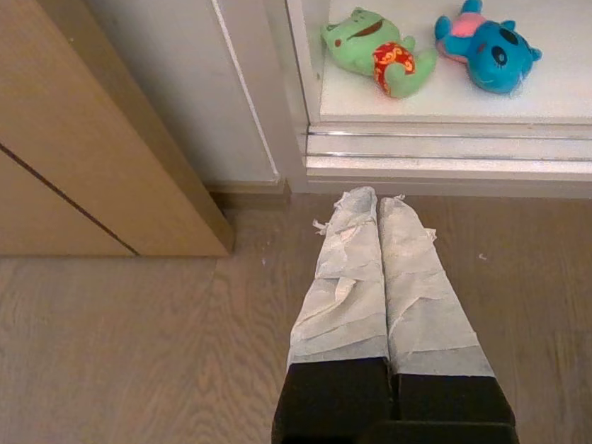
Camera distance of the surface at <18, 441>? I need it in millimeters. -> 700 mm
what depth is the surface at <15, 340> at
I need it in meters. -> 0.781 m
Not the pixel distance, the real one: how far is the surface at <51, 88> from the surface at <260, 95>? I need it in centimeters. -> 24.2 cm
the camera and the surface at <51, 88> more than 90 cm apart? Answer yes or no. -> No
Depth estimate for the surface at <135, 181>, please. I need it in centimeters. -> 54.7 cm
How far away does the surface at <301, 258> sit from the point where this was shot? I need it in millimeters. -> 767 mm
